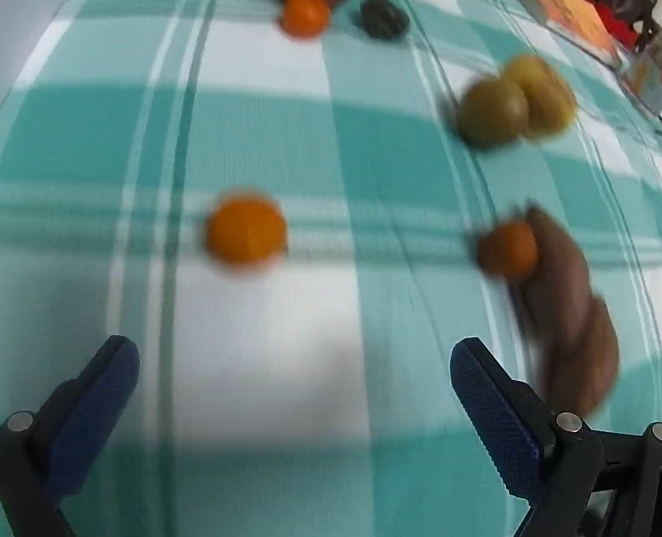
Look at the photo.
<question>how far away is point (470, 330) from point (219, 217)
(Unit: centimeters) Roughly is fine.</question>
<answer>It's about 13 centimeters.</answer>
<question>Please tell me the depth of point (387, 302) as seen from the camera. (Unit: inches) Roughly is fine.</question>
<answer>Depth: 7 inches.</answer>
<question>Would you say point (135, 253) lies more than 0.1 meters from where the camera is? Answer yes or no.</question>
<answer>Yes</answer>
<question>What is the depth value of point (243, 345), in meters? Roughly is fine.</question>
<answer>Its depth is about 0.15 meters.</answer>
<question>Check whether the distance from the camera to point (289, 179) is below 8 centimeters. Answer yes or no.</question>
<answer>No</answer>
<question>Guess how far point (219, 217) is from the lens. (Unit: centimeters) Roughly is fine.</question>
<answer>That's 14 centimeters.</answer>
